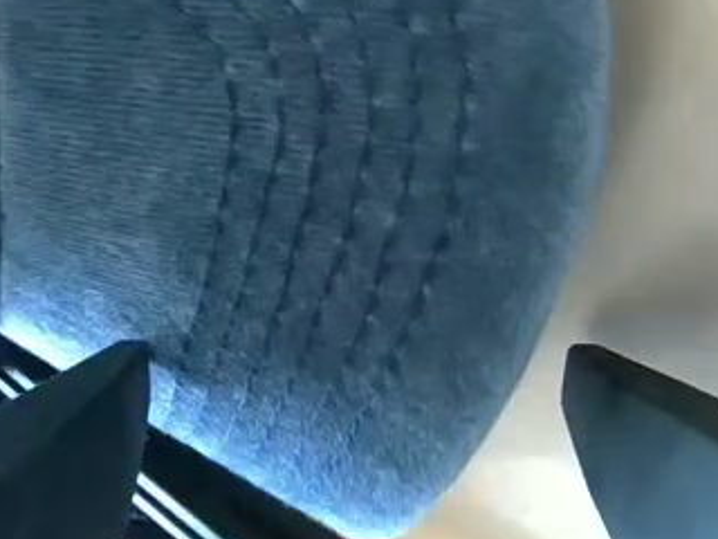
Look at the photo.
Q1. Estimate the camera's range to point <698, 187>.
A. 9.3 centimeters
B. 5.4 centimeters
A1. A

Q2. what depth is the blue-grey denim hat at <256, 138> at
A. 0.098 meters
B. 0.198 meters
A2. A

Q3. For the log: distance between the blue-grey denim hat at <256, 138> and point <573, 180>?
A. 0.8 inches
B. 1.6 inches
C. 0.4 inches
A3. B

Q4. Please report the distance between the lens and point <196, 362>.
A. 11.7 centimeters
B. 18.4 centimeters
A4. A

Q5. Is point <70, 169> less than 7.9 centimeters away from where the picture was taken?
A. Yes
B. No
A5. B

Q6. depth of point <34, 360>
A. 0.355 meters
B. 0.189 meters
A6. B

